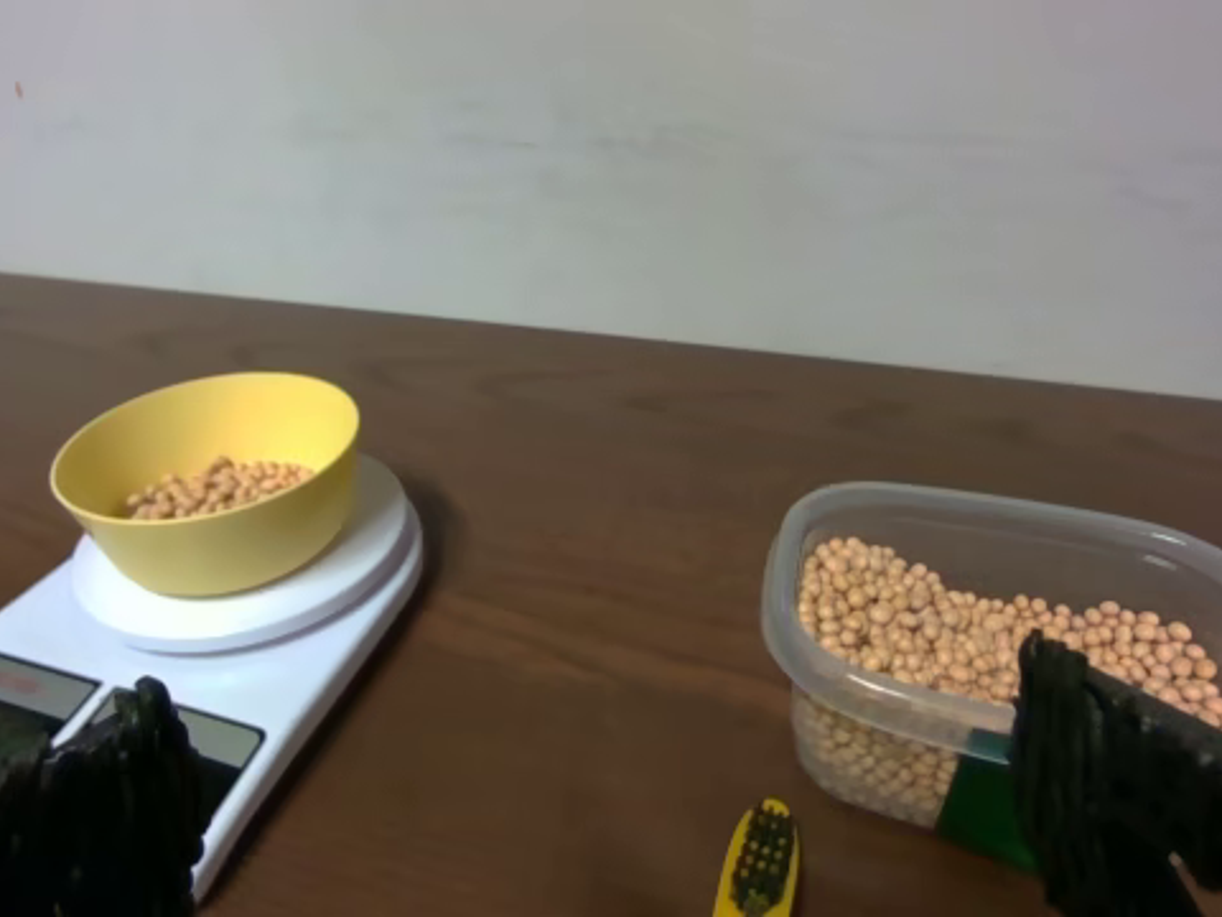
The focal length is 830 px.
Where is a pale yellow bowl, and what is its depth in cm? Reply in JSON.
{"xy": [248, 416], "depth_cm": 38.6}
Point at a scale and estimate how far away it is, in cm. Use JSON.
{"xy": [255, 653], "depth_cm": 31.7}
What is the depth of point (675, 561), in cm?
40.3
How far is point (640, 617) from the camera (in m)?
0.37
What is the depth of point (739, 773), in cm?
29.8
